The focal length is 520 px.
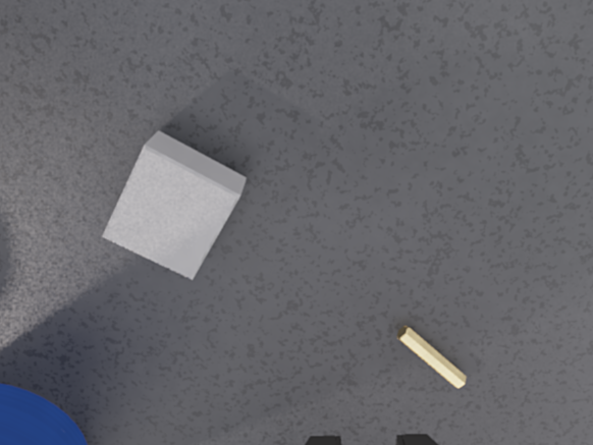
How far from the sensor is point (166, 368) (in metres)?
0.215

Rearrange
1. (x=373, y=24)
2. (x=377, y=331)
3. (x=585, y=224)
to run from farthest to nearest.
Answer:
1. (x=377, y=331)
2. (x=585, y=224)
3. (x=373, y=24)

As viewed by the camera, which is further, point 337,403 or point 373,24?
point 337,403

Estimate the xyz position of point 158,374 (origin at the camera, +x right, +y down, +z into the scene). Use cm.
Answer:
(-5.7, 6.3, 21.6)

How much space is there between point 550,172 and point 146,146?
132 millimetres

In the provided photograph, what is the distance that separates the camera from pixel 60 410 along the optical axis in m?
0.226

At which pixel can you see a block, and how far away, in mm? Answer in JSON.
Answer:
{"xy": [173, 205], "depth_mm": 163}

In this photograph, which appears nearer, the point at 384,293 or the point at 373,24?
the point at 373,24

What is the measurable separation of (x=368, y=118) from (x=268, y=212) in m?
0.047

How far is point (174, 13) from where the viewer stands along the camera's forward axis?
6.09 inches

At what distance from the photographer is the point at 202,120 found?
0.553 ft

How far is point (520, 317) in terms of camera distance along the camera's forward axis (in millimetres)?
198

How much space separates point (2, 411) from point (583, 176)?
0.775 ft

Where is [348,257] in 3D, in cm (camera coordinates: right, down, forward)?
(1.9, 1.3, 18.9)

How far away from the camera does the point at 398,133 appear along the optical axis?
16.8 centimetres

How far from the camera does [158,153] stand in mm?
157

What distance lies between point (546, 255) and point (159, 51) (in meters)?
0.150

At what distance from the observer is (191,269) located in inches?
6.83
